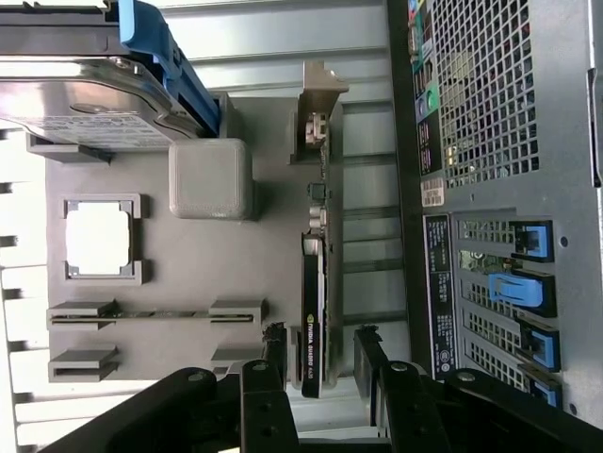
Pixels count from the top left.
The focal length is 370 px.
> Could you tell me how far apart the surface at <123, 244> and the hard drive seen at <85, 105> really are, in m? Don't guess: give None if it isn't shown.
~0.121 m
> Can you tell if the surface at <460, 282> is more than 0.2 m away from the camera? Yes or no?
Yes
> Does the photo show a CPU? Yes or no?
Yes
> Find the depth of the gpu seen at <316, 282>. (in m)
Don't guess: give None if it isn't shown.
~0.199 m
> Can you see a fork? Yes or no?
No
